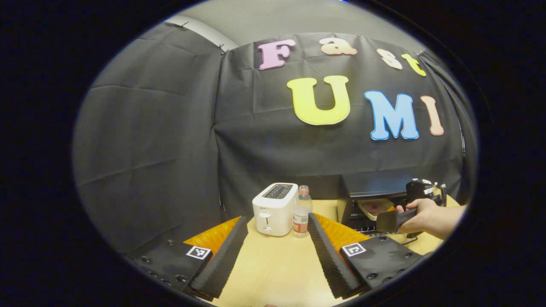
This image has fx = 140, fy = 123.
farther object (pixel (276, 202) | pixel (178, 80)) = Pixel (178, 80).
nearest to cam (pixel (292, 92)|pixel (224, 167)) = Pixel (292, 92).
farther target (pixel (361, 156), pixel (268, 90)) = Pixel (268, 90).
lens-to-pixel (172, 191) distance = 52 centimetres.
